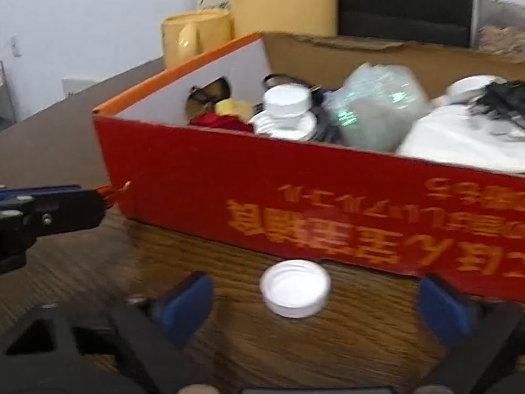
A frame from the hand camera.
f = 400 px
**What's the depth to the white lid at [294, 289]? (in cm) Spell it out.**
eighteen centimetres

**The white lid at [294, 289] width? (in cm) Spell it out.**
three centimetres

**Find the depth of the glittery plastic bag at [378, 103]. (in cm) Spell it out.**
twenty-three centimetres

